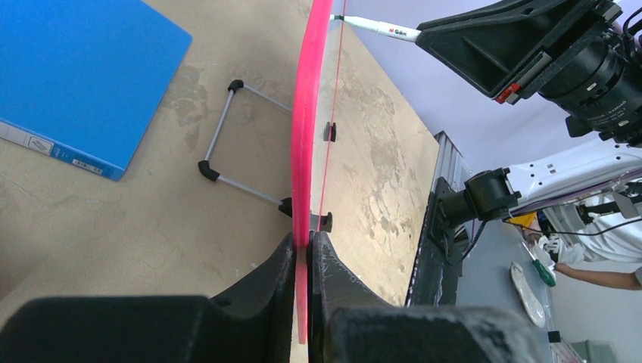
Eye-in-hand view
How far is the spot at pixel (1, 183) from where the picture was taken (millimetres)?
228 millimetres

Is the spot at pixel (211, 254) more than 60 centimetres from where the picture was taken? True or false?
False

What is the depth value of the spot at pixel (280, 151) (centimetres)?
43.3 centimetres

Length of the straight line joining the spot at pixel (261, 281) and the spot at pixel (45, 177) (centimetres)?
25.4 centimetres

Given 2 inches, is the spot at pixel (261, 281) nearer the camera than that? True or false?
False

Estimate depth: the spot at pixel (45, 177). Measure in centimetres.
24.6 centimetres

